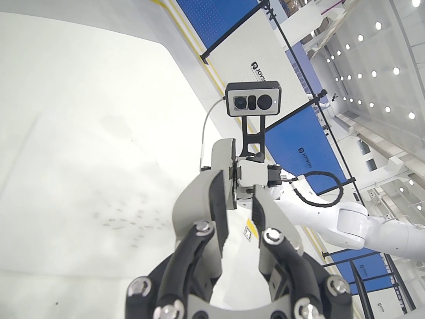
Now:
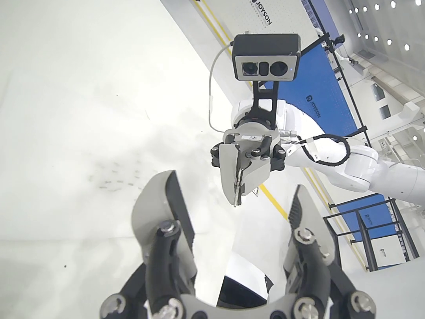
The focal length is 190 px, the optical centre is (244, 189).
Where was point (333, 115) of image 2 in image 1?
[323, 166]
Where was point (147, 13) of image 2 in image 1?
[166, 75]
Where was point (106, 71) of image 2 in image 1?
[125, 121]
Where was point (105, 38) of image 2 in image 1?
[128, 92]
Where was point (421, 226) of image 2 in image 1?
[417, 279]
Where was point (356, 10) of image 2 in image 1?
[341, 78]
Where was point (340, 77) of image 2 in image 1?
[328, 133]
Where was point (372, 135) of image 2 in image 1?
[360, 185]
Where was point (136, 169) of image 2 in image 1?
[140, 209]
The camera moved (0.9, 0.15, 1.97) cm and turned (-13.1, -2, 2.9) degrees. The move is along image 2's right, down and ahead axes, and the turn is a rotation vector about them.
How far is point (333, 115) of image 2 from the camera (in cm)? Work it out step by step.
In image 1: (323, 166)
Lens distortion: small
With the camera's turn undone = (323, 166) rotated by (13.1, 2, -2.9) degrees = (333, 115)
Parallax in x = 333 − 333 = 0 px, too small to triangulate
Depth by eye ≈ 257.8 cm
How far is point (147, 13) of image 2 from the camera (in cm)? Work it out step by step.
In image 1: (166, 75)
Lens distortion: too large to triangulate
Depth by eye ≈ 41.0 cm
